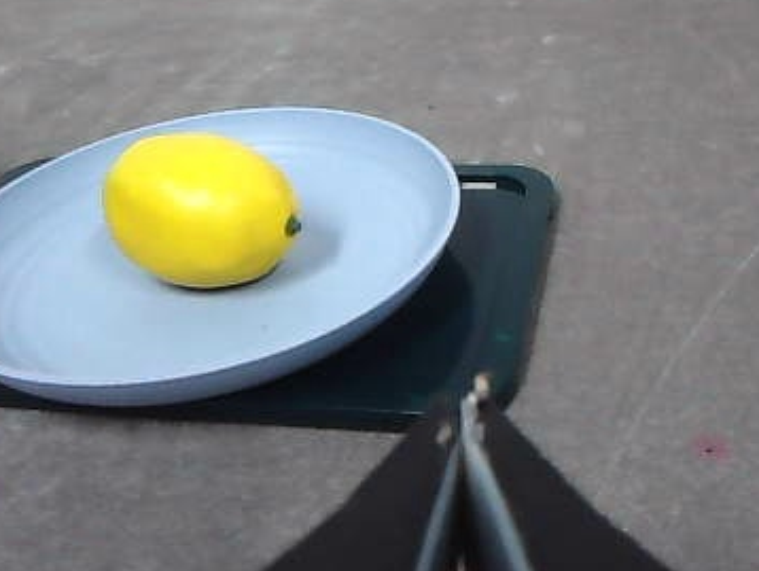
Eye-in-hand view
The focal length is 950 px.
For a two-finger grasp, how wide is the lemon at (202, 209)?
7.1 cm.

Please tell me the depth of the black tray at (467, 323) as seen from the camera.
34.1 cm.

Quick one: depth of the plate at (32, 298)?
36.9 cm.

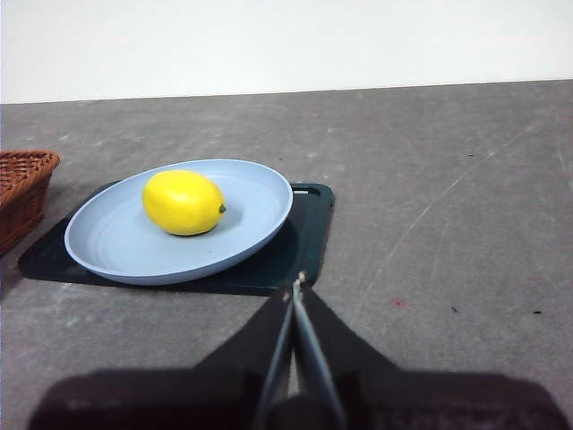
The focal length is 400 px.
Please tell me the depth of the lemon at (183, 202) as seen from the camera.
33.7 cm.

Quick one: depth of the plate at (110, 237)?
37.2 cm.

